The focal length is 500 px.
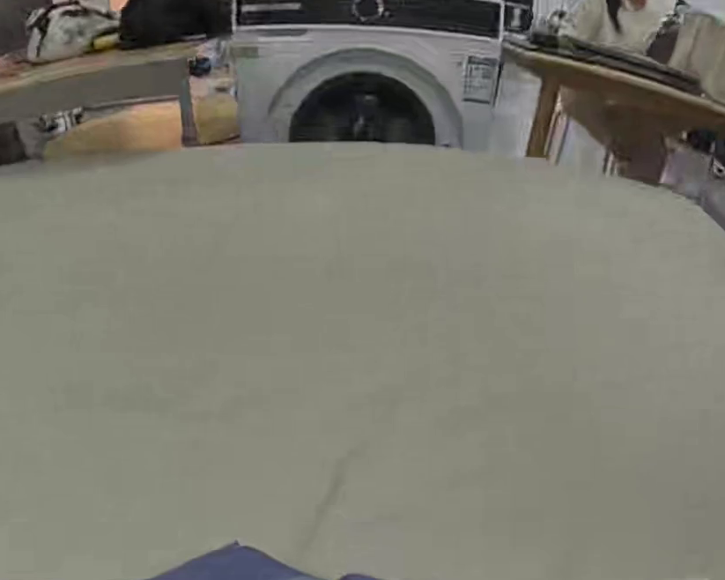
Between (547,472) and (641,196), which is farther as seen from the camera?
(641,196)

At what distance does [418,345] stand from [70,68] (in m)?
0.939

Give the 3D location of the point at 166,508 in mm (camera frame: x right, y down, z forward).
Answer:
(-112, 121, 250)

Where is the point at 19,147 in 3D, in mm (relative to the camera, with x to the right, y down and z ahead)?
(-1101, -538, 1389)

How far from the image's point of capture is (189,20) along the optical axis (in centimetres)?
97.8

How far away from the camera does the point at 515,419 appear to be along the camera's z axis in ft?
1.081

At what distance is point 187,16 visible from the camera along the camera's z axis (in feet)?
3.174

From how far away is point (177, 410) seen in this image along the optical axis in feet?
1.035

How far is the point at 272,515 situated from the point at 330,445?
6.2cm

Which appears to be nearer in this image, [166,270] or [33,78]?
[166,270]

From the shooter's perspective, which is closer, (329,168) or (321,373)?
(321,373)

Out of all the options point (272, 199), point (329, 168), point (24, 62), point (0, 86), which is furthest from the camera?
point (24, 62)

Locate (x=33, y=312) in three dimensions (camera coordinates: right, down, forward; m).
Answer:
(-0.308, 0.007, 0.409)

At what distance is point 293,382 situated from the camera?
34.5 cm

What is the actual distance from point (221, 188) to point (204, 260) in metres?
0.210

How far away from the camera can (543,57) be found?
1010 mm

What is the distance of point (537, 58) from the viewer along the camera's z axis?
3.327ft

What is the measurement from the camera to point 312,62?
107.3cm

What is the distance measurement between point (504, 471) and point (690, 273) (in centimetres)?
45.8

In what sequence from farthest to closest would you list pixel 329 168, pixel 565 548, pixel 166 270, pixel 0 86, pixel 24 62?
pixel 24 62, pixel 0 86, pixel 329 168, pixel 166 270, pixel 565 548

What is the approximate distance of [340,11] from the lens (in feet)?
3.312

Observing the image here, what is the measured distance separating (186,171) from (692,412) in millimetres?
724

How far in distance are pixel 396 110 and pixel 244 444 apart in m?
1.025
